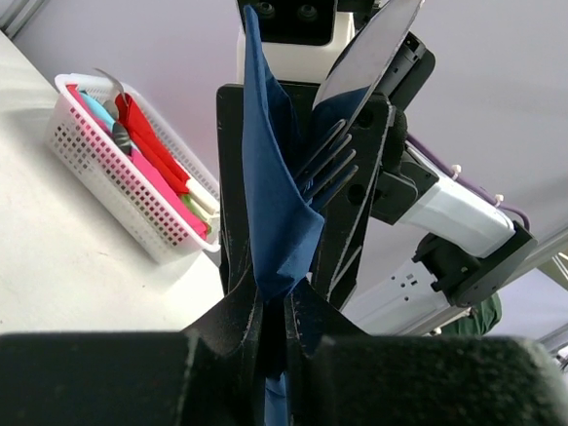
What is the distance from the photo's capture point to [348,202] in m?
0.171

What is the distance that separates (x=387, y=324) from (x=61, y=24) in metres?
0.830

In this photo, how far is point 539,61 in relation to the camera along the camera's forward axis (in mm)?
699

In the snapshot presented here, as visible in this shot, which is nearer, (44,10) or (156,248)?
(156,248)

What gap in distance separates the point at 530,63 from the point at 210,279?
723 mm

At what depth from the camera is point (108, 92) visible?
27.60 inches

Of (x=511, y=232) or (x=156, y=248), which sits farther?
(x=156, y=248)

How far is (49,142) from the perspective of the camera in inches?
23.31

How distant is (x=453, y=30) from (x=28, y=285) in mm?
774

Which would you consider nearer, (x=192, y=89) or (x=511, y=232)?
(x=511, y=232)

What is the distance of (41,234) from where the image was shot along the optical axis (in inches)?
18.79

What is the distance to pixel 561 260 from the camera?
9.961ft

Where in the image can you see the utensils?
[328, 162]

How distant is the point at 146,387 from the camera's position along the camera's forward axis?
0.030 meters

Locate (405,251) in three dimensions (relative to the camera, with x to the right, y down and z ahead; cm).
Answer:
(26.4, 8.5, 83.0)

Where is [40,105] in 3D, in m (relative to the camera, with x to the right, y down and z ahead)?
(-0.426, -0.187, 0.661)

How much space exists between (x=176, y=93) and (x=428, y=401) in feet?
2.725

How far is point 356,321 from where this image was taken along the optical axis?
1.704ft
